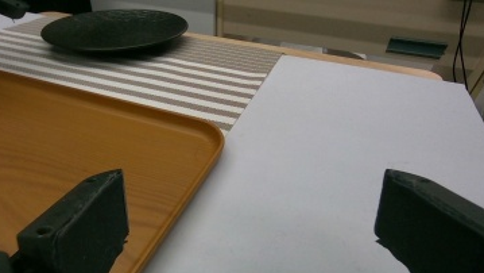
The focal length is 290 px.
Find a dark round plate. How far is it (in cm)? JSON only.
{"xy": [111, 30], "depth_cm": 46.2}
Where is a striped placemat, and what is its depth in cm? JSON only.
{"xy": [200, 80], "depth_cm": 34.8}
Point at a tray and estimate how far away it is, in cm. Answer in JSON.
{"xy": [33, 133], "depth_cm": 25.0}
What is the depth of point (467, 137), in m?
0.275
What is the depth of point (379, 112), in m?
0.303
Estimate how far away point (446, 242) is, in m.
0.071
